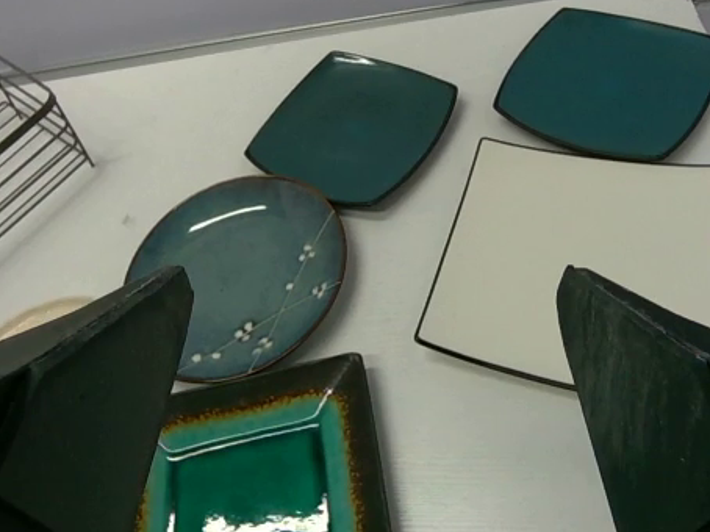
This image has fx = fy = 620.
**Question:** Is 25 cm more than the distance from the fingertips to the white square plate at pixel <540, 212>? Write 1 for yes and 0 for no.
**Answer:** 0

